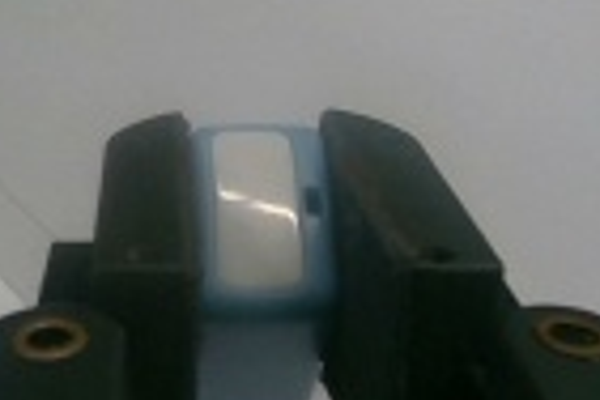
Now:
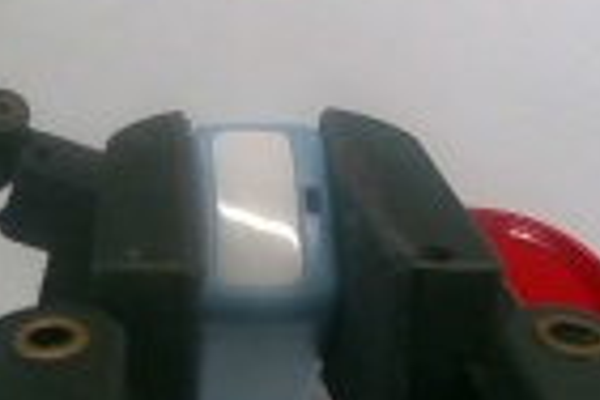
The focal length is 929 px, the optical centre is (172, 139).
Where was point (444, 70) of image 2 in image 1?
[316, 37]
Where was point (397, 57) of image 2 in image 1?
[277, 22]
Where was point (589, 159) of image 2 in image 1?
[426, 127]
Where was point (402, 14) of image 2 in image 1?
out of view
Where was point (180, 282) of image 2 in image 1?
on the gripper
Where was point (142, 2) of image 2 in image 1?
out of view
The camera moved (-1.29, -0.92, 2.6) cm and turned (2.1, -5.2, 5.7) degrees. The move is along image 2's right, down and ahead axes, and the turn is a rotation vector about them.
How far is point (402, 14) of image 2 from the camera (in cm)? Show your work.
Match in image 1: out of view, so can't triangulate
Depth ~ 38.0 cm
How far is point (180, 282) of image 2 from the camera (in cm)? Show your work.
Match in image 1: it moves with the camera, so can't triangulate
Depth ~ 7.5 cm
